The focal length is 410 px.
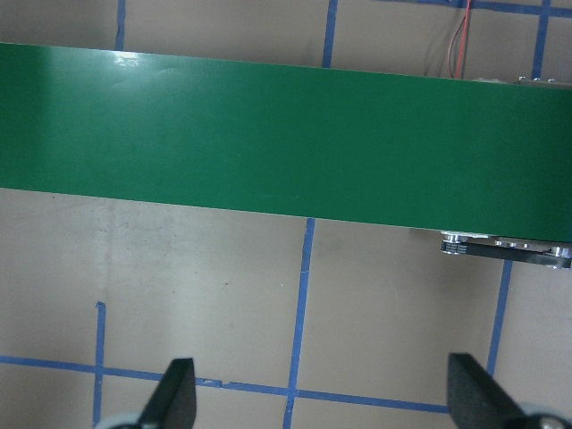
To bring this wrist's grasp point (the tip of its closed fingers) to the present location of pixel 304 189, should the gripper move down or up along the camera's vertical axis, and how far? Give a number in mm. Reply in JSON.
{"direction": "up", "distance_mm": 82}

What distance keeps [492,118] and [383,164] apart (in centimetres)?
11.3

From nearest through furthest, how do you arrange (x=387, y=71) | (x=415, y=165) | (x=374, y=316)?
(x=415, y=165) < (x=387, y=71) < (x=374, y=316)

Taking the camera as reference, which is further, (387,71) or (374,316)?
(374,316)

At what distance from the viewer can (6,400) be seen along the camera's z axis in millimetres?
533

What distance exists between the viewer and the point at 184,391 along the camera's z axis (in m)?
0.131

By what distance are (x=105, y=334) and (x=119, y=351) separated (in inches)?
1.10

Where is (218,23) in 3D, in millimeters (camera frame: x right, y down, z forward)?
(-84, -215, 473)

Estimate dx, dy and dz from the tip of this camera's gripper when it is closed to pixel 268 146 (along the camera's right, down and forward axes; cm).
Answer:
(-3.4, -12.6, 25.4)

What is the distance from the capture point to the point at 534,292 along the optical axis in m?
0.491

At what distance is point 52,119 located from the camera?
423 mm

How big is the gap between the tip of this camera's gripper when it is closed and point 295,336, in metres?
0.362

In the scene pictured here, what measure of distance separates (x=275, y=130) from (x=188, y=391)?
0.310m

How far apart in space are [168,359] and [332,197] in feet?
0.979

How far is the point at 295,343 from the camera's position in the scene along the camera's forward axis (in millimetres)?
510

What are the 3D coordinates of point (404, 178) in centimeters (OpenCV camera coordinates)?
(11.2, -3.3, 41.1)

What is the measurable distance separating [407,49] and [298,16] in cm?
13.0

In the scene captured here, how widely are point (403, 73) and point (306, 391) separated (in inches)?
15.76

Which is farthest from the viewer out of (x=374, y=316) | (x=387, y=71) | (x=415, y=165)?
(x=374, y=316)

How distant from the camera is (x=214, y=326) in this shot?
512 millimetres

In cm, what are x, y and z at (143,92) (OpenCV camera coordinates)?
(-14.9, -12.0, 41.5)

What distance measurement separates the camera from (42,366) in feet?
1.729

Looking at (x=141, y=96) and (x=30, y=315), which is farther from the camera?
(x=30, y=315)

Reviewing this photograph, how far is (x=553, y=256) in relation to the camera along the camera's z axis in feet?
1.376

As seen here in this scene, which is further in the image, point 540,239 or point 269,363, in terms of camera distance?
point 269,363

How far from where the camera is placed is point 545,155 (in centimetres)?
40.3

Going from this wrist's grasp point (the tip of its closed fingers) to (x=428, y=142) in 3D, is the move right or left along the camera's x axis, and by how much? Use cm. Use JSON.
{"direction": "right", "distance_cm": 12.4}
